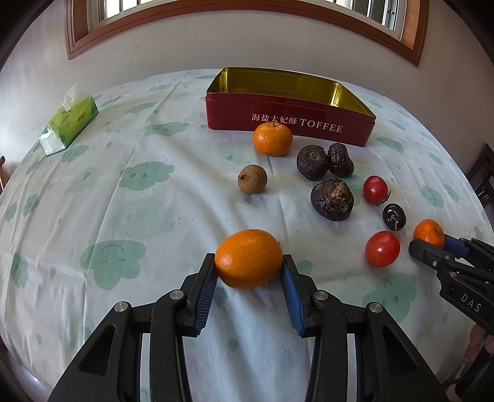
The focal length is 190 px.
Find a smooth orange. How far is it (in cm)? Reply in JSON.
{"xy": [249, 257], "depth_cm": 9.8}
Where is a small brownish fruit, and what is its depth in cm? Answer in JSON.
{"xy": [253, 177], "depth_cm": 15.2}
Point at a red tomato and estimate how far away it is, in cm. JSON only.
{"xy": [383, 245], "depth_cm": 11.5}
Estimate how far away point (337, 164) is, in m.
0.172
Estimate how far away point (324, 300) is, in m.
0.069
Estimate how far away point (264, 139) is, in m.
0.181
